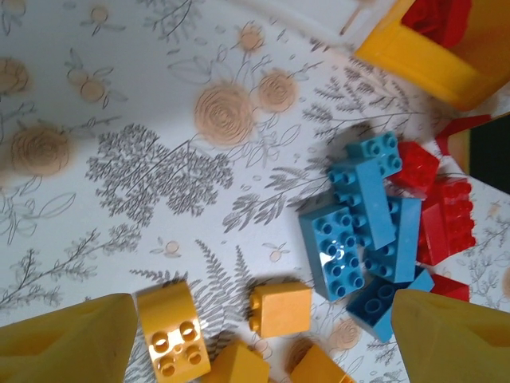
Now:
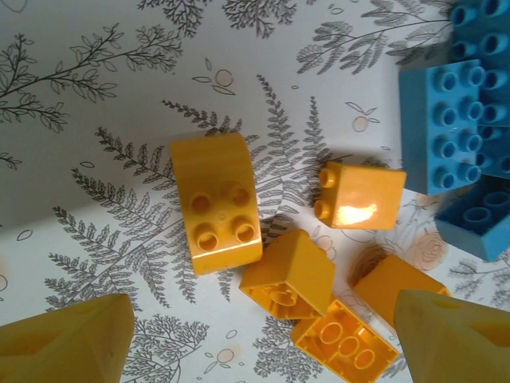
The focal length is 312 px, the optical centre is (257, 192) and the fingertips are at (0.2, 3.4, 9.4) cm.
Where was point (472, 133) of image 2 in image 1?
[353, 255]
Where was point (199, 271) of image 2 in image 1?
out of view
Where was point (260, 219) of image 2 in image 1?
[209, 338]
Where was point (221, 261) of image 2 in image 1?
[180, 379]
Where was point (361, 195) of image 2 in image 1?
[279, 311]
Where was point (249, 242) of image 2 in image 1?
[198, 363]
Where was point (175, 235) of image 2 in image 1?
[146, 361]
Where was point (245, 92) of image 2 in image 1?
[188, 253]
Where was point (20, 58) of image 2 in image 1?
[30, 264]
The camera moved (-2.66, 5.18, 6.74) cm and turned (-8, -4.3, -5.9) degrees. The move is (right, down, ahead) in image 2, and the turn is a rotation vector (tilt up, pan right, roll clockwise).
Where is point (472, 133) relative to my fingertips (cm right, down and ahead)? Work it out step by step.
In image 1: (353, 255)
Lens distortion: small
With the camera's turn undone = (353, 255) rotated by (8, 4.3, 5.9) degrees = (372, 222)
Disparity in x = 372 − 472 = -100 px
Pixels from centre = 372 − 257 = 115 px
Depth = (focal length × move right − pixels from centre × move ahead) ÷ disparity = (312 × (-2.66) − 115 × 6.74) ÷ (-100) = (-829.92 − 775.1) ÷ (-100) = -1605.02 ÷ (-100) = 16.1 cm
Right of the camera ≈ 11.3 cm
Down from the camera ≈ -3.0 cm
Offset = (right, down, depth) − fingertips = (11.3, -3.0, 16.1) − (0.2, 3.4, 9.4) = (11.1, -6.4, 6.7) cm
Between the fingers? no
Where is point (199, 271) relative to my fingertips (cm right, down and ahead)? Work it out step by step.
In image 1: out of view, so can't triangulate
Depth by eye ≈ 13.7 cm
Right of the camera = (x − centre x) × depth ÷ focal length = (199 − 257) × 13.7 ÷ 312 = -2.5 cm
Down from the camera = (y − centre y) × depth ÷ focal length = (271 − 192) × 13.7 ÷ 312 = 3.5 cm
Offset = (right, down, depth) − fingertips = (-2.5, 3.5, 13.7) − (0.2, 3.4, 9.4) = (-2.7, 0.1, 4.3) cm
Between the fingers? no
